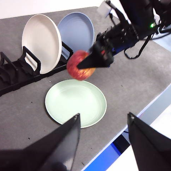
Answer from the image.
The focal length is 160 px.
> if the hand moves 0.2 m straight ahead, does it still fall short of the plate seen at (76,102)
Yes
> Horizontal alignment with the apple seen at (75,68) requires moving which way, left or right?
left
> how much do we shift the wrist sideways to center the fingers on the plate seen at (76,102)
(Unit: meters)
left by 0.096
